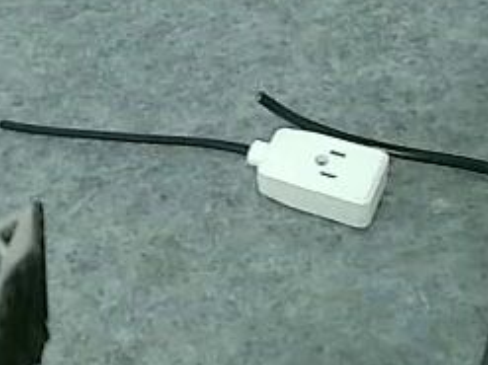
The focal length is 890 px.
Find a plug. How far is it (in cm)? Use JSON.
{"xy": [328, 178], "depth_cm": 36.9}
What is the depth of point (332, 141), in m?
0.384
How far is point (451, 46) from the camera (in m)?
0.442
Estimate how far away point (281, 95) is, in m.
0.433
